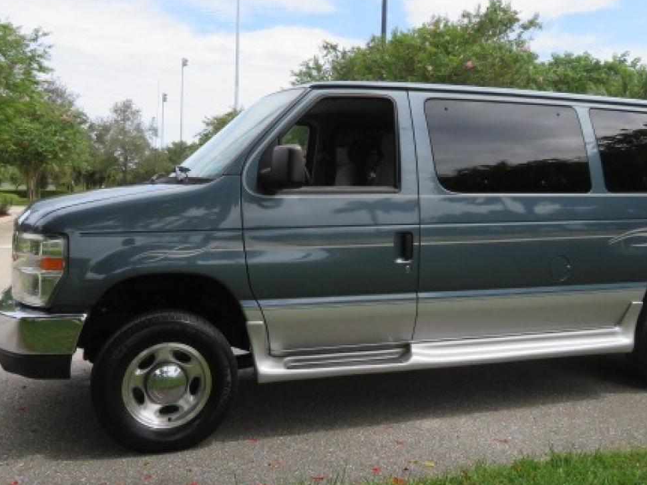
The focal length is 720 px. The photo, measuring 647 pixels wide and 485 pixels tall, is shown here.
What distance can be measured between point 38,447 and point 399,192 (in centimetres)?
256

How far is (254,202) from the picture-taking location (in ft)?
13.6

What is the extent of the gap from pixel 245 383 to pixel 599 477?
2.91 metres

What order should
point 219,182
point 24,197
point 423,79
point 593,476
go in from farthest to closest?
point 24,197 > point 423,79 > point 219,182 > point 593,476

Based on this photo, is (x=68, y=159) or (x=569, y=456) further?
(x=68, y=159)

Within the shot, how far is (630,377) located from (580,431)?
4.62 feet

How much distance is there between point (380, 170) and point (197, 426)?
6.19ft

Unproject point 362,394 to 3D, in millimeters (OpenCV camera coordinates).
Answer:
(284, 1095, 5271)

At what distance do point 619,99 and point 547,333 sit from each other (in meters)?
1.97

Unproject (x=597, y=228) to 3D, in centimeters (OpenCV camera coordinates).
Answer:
(190, -9, 490)

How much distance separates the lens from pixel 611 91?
86.1 feet

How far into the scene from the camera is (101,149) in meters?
60.0

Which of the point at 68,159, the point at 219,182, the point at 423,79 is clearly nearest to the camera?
the point at 219,182

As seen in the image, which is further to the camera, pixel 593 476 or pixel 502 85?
pixel 502 85

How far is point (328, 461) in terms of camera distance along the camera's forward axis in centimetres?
402

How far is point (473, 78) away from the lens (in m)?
17.9

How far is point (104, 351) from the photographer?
13.1 ft

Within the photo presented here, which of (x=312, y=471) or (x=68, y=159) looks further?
(x=68, y=159)

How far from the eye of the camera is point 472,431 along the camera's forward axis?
4.47 meters

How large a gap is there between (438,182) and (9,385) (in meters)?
3.46

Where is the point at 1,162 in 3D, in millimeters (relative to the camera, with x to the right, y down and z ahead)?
(-17135, -4319, 39099)

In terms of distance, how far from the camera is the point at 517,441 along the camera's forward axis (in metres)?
4.30

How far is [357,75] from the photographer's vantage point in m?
20.3
